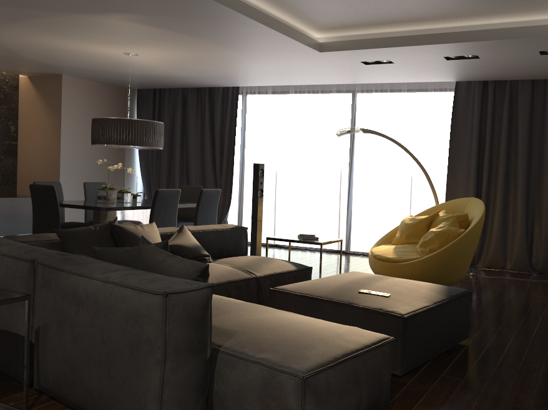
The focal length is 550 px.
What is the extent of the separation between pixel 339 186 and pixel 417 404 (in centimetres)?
569

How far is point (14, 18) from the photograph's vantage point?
17.4 feet

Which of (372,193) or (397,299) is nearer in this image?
(397,299)

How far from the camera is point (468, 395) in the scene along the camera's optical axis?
115 inches

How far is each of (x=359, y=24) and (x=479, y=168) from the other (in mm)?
2930

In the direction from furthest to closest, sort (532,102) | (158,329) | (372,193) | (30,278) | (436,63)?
(372,193), (532,102), (436,63), (30,278), (158,329)

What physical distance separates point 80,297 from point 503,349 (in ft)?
9.14

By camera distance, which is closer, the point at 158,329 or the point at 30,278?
the point at 158,329

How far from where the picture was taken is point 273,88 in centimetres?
878

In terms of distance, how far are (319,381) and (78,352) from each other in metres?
1.10

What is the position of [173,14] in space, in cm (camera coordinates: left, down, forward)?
(85, -164, 480)

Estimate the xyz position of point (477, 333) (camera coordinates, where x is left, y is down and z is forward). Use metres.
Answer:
(-1.58, 1.00, 4.14)

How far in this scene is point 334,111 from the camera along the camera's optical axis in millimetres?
8305

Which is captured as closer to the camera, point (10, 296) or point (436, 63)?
point (10, 296)

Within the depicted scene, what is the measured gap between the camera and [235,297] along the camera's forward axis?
13.1 feet

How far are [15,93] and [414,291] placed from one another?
748cm

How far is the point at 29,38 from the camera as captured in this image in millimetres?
6090

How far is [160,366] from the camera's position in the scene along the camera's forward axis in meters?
2.26

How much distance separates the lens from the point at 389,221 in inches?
315

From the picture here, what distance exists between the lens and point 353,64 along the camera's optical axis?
6378 millimetres

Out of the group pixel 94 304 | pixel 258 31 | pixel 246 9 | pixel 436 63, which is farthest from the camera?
pixel 436 63

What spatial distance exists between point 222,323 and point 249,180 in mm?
6317

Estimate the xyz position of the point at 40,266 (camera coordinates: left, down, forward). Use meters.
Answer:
(1.16, 0.31, 2.88)
